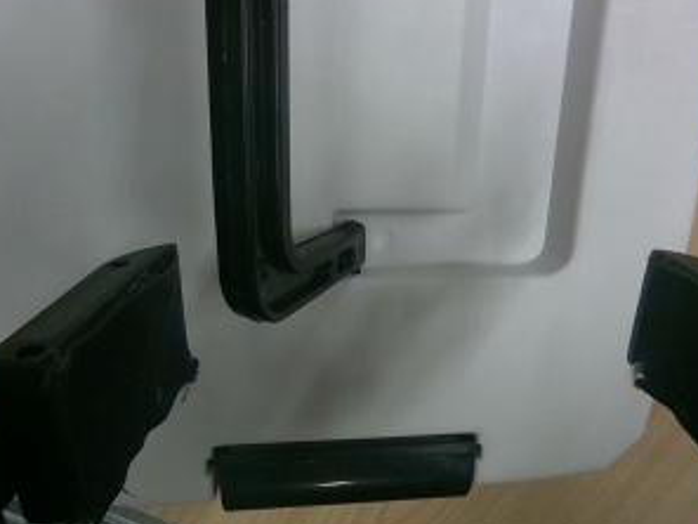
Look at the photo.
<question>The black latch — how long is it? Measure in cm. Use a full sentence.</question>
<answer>End to end, the black latch spans about 6.7 centimetres.</answer>
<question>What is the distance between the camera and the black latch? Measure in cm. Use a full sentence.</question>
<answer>The black latch sits 13.3 centimetres from the camera.</answer>
